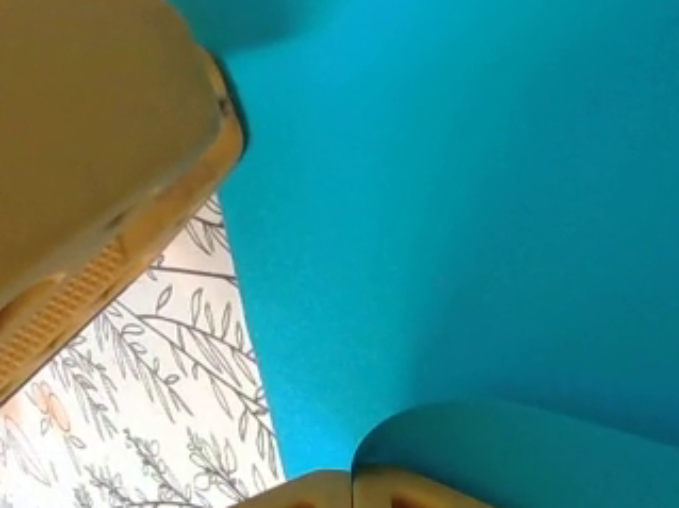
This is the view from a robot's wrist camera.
Looking at this photo, is the spot at [360, 492] farther from the camera than the spot at [237, 496]? (yes/no) no
What depth would a depth sensor at the camera report for the spot at [526, 366]? A rough figure will do. Tell me briefly. About 3 in from the camera.
What distance separates the spot at [371, 275] from the camera? A rough figure will do. Tell me briefly. Maybe 4 in.
Which one is less deep in the scene, the spot at [284, 28] or the spot at [186, 292]? Answer in a sentence. The spot at [284, 28] is closer to the camera.
